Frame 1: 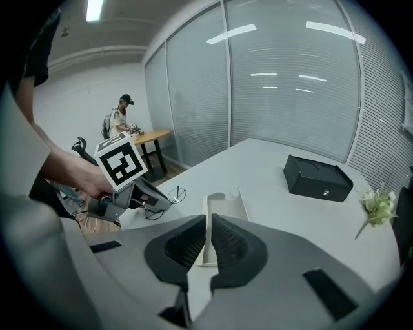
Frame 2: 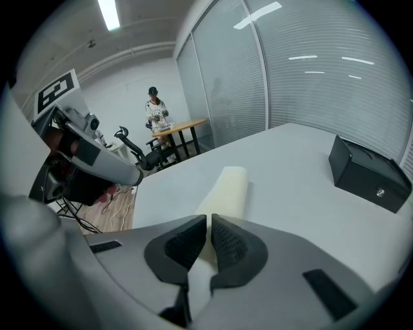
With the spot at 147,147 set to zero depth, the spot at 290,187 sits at -241.7 cm.
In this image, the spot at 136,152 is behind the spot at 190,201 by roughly 103.1 cm.
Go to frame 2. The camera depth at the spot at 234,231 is 7.1 cm.
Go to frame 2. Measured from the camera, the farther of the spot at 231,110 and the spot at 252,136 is the spot at 231,110.
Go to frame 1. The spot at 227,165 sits 45.0 cm from the camera.
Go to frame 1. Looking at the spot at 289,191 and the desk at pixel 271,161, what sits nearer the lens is the spot at 289,191.
